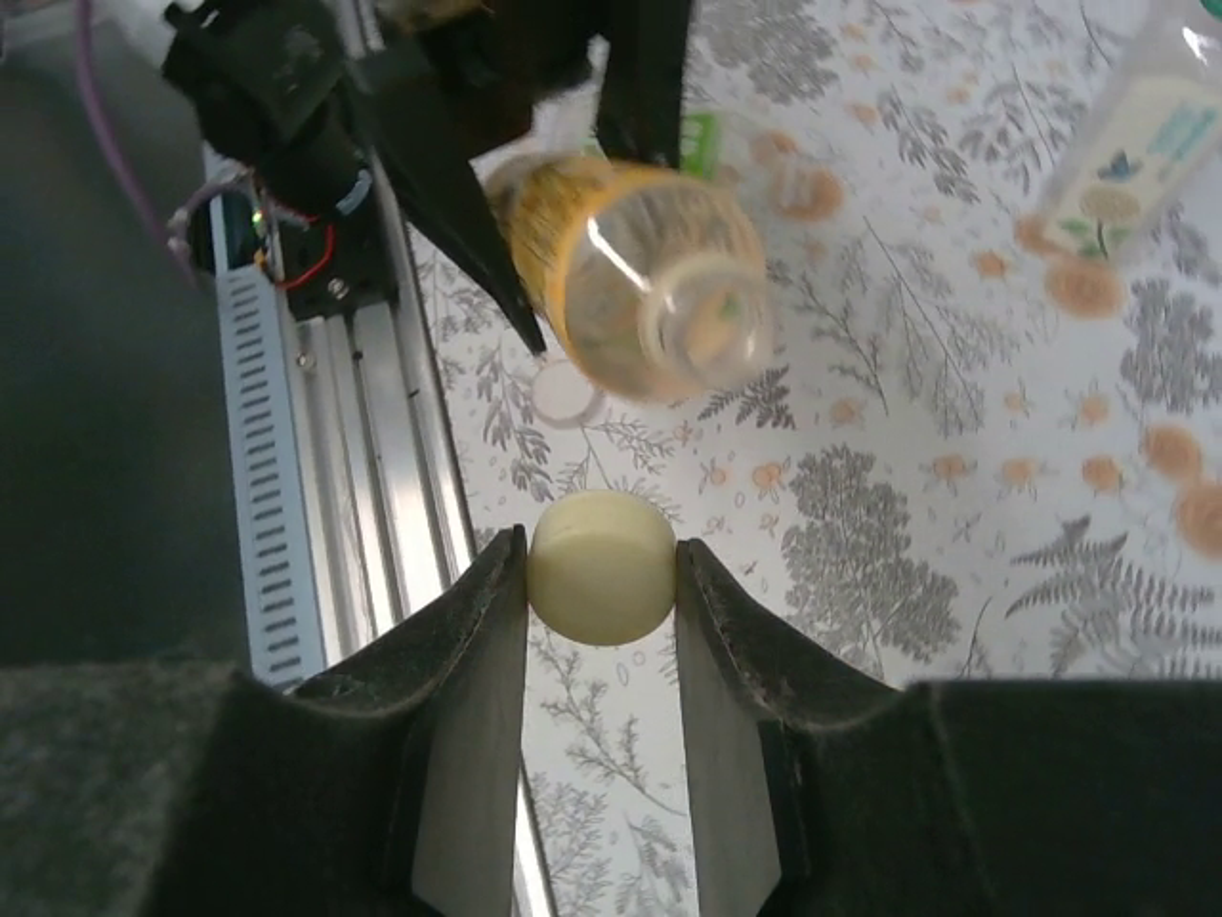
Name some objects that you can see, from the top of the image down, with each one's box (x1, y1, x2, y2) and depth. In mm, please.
- clear plastic bottle: [1035, 0, 1222, 260]; 347 mm
- green object: [584, 111, 722, 180]; 435 mm
- clear plastic bottle: [487, 155, 775, 401]; 184 mm
- white round disc: [531, 359, 603, 430]; 433 mm

